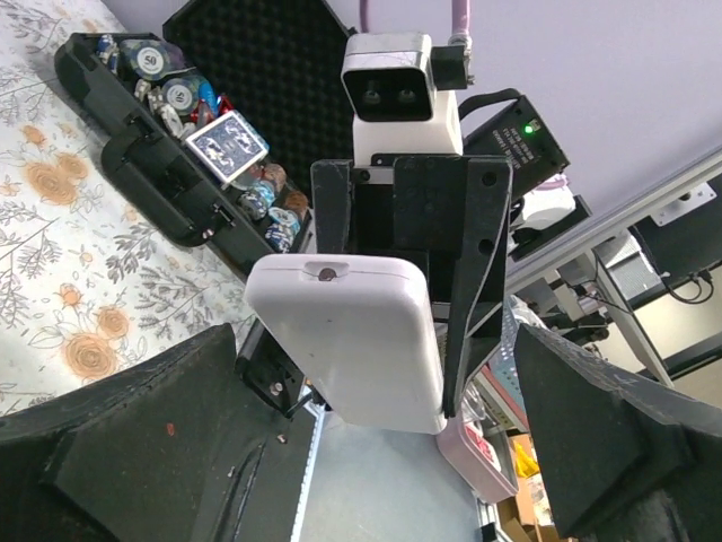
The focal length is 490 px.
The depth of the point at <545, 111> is 29.3 inches.
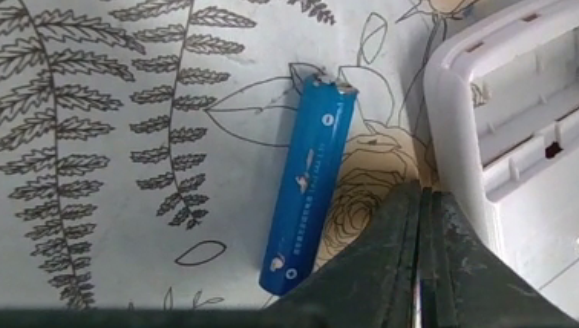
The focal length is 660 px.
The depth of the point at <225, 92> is 4.8 inches.
